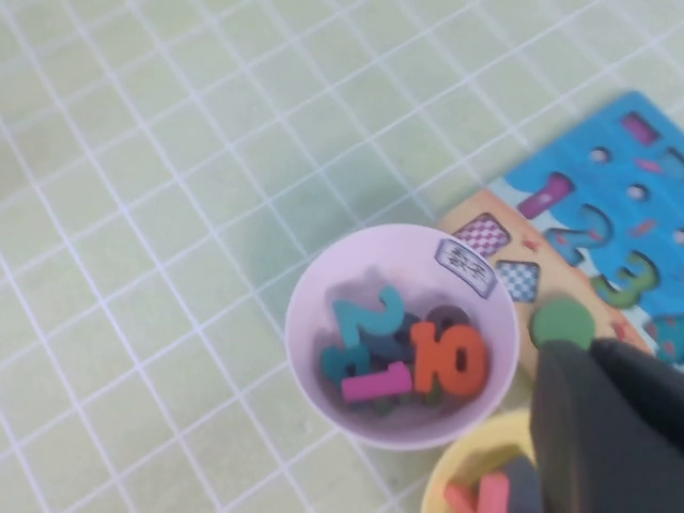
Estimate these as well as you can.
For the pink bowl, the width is 12 cm.
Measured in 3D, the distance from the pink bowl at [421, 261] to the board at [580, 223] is 11 cm.
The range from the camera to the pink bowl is 37 cm.
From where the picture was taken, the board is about 40 cm away.
